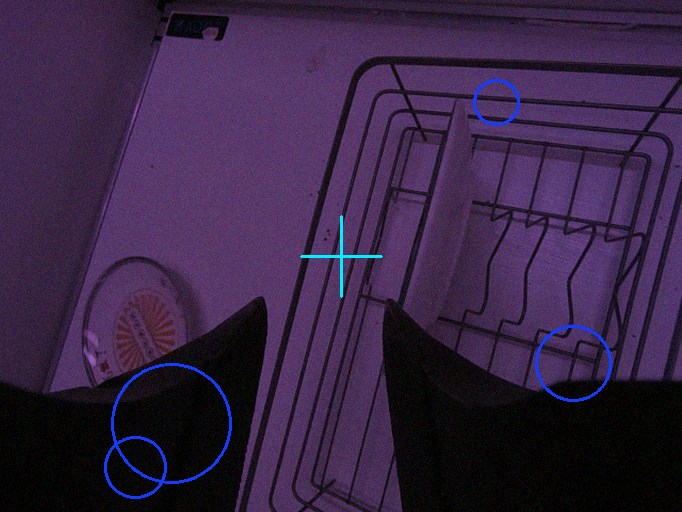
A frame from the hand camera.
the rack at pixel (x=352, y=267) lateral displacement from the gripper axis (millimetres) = right 16
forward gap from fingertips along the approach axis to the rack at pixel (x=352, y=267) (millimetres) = 192
